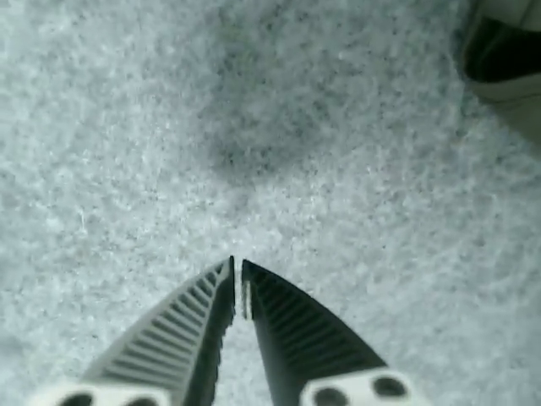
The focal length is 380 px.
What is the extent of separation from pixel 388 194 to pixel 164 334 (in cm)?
11.7

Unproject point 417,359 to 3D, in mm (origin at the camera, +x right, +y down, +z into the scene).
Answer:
(92, 94, 227)

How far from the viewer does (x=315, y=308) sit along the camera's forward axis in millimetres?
102

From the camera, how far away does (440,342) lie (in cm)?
22.2

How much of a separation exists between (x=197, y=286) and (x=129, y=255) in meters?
0.081

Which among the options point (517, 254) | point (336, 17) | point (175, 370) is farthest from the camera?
point (517, 254)

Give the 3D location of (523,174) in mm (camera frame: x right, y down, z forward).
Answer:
(117, -12, 172)

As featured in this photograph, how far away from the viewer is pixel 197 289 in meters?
0.110

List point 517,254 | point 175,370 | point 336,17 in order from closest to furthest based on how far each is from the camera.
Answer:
point 175,370 < point 336,17 < point 517,254

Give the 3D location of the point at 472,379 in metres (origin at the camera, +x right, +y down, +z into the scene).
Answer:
(0.131, 0.111, 0.240)

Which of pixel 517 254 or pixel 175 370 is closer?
pixel 175 370

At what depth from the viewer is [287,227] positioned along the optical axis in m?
0.175

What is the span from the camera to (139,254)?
180 mm

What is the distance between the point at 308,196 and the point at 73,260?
4.42 inches

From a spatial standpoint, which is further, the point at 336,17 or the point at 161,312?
the point at 336,17

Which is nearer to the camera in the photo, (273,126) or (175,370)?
(175,370)

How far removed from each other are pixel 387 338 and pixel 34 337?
7.45 inches

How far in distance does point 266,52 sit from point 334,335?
10.2cm

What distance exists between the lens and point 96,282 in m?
0.187

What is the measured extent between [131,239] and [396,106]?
128 millimetres

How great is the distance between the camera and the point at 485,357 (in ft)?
0.763

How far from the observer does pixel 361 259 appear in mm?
186

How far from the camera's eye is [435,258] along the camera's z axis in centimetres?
19.0
